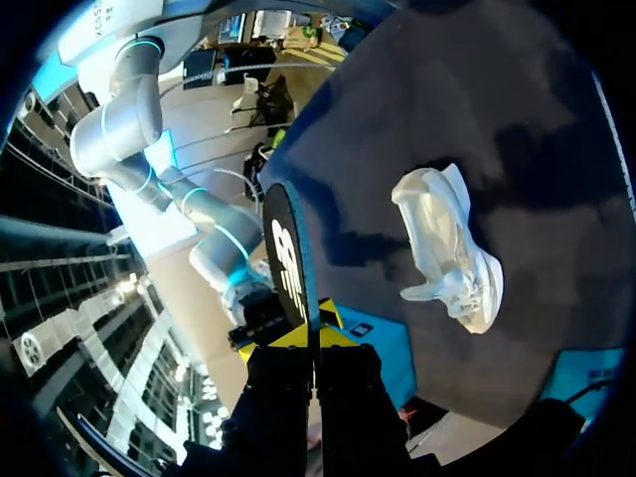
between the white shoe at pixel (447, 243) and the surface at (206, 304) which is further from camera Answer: The surface at (206, 304).
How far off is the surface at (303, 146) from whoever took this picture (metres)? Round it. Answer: Approximately 0.58 metres.
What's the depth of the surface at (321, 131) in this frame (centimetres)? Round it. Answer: Approximately 49 centimetres.
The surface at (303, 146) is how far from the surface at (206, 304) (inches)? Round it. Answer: Approximately 84 inches.
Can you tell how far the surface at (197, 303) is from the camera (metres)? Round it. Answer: Approximately 2.01 metres.
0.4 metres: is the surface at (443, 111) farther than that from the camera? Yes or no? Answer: No.
